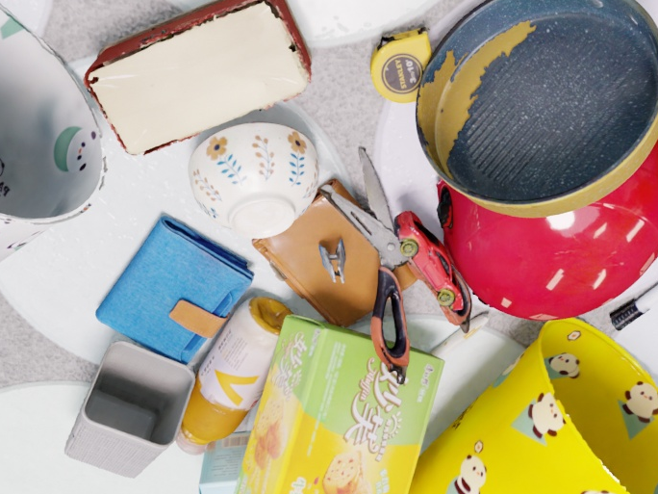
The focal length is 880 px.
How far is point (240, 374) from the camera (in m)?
0.852
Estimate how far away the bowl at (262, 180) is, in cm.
75.8
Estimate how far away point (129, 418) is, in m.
0.827
